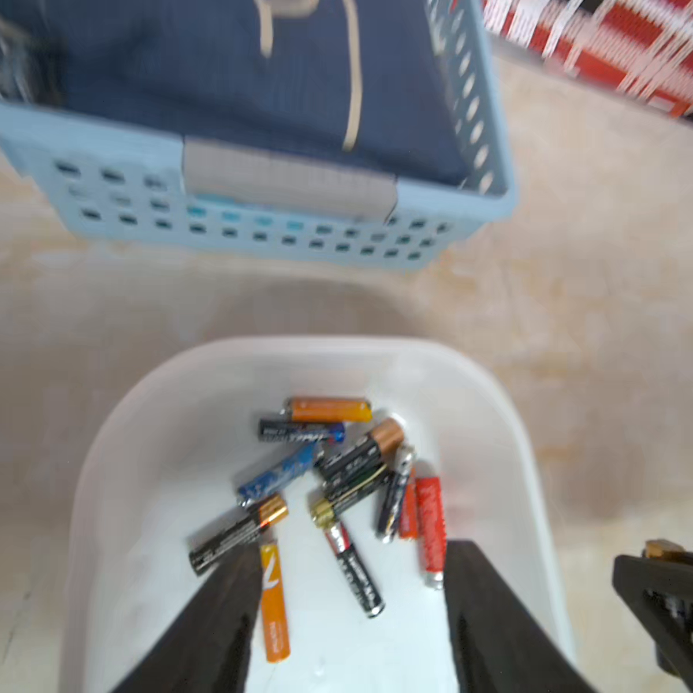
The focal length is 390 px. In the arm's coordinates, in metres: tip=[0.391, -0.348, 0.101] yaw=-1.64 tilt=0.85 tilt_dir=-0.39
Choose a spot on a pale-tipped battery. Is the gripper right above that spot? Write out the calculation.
Pale-tipped battery: at (270, 482)
Spot straight below the gripper: (280, 524)
Error right in the picture ≈ -0.007 m
Error up in the picture ≈ 0.018 m
Picture right, in the arm's axes = (cos(yaw), sin(yaw)) = (cos(-1.64), sin(-1.64)) = (-0.069, -0.998)
Picture up, in the arm's axes = (-sin(yaw), cos(yaw)) = (0.998, -0.069)
Move = error right * picture right + error up * picture up = -0.007 * (-0.069, -0.998) + 0.018 * (0.998, -0.069) = (0.018, 0.006) m
Goal = tip + move = (0.391, -0.348) + (0.018, 0.006) = (0.409, -0.342) m
Distance to move = sqrt(0.018^2 + 0.006^2) = 0.019 m
Lined up (within 0.02 m)? 0.019 < 0.02, so yes
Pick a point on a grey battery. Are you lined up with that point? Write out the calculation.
Grey battery: at (405, 455)
Spot straight below the gripper: (280, 524)
Error right in the picture ≈ 0.060 m
Error up in the picture ≈ 0.029 m
Picture right, in the arm's axes = (cos(yaw), sin(yaw)) = (cos(-1.64), sin(-1.64)) = (-0.069, -0.998)
Picture up, in the arm's axes = (-sin(yaw), cos(yaw)) = (0.998, -0.069)
Move = error right * picture right + error up * picture up = 0.060 * (-0.069, -0.998) + 0.029 * (0.998, -0.069) = (0.025, -0.062) m
Goal = tip + move = (0.391, -0.348) + (0.025, -0.062) = (0.416, -0.410) m
Distance to move = sqrt(0.025^2 + (-0.062)^2) = 0.067 m
Lined up (within 0.02 m)? 0.067 >= 0.02, so no
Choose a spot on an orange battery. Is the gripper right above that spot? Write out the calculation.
Orange battery: at (278, 648)
Spot straight below the gripper: (280, 524)
Error right in the picture ≈ 0.000 m
Error up in the picture ≈ -0.045 m
Picture right, in the arm's axes = (cos(yaw), sin(yaw)) = (cos(-1.64), sin(-1.64)) = (-0.069, -0.998)
Picture up, in the arm's axes = (-sin(yaw), cos(yaw)) = (0.998, -0.069)
Move = error right * picture right + error up * picture up = 0.000 * (-0.069, -0.998) + (-0.045) * (0.998, -0.069) = (-0.045, 0.003) m
Goal = tip + move = (0.391, -0.348) + (-0.045, 0.003) = (0.346, -0.345) m
Distance to move = sqrt((-0.045)^2 + 0.003^2) = 0.045 m
Lined up (within 0.02 m)? 0.045 >= 0.02, so no
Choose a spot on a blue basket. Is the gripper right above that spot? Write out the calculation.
Blue basket: at (120, 189)
Spot straight below the gripper: (280, 524)
Error right in the picture ≈ -0.080 m
Error up in the picture ≈ 0.123 m
Picture right, in the arm's axes = (cos(yaw), sin(yaw)) = (cos(-1.64), sin(-1.64)) = (-0.069, -0.998)
Picture up, in the arm's axes = (-sin(yaw), cos(yaw)) = (0.998, -0.069)
Move = error right * picture right + error up * picture up = -0.080 * (-0.069, -0.998) + 0.123 * (0.998, -0.069) = (0.128, 0.071) m
Goal = tip + move = (0.391, -0.348) + (0.128, 0.071) = (0.519, -0.277) m
Distance to move = sqrt(0.128^2 + 0.071^2) = 0.146 m
Lined up (within 0.02 m)? 0.146 >= 0.02, so no
